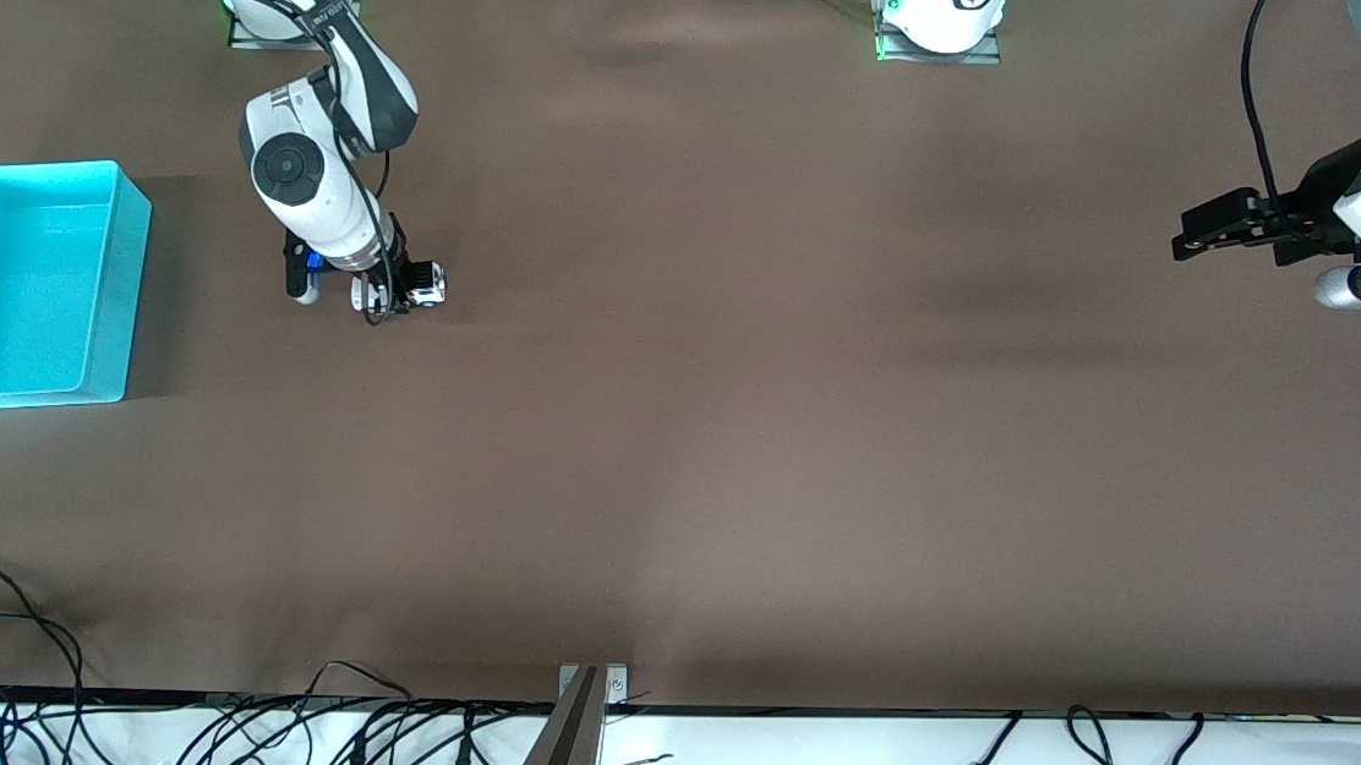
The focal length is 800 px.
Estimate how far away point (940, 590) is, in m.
0.996
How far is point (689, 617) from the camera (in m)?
0.984
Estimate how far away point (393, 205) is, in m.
1.164
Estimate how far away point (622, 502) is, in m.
1.027
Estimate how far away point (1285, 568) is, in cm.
101.0
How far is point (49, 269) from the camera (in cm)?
113.1
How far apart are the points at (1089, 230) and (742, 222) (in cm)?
50.0
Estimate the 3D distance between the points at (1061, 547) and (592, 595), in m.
0.597
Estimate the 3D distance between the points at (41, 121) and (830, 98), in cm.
120.5
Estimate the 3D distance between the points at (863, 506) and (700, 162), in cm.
53.5
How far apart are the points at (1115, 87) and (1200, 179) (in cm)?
18.3
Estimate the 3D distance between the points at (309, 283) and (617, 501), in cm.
46.4
